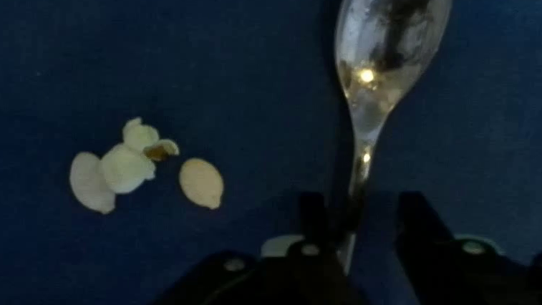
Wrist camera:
Input: What is the depth value of the spoon at (394, 13)?
Output: 15.6 cm
Input: What's the camera depth reading for the point at (409, 134)?
Output: 17.2 cm
Input: In this picture, how far from the camera is the point at (379, 198)?
Output: 17.6 cm
Input: Can you tell if the point at (137, 19) is more than 7 cm away from the camera? True or false?
Output: true
Input: I'm checking: the point at (457, 173) further than 9 cm from the camera? True or false?
Output: true
Input: In three-dimensional space, how far apart are the point at (409, 134) and the spoon at (394, 13)?
Output: 4.0 cm
Input: What distance is the point at (487, 229) from the camera at?
Output: 18.0 cm
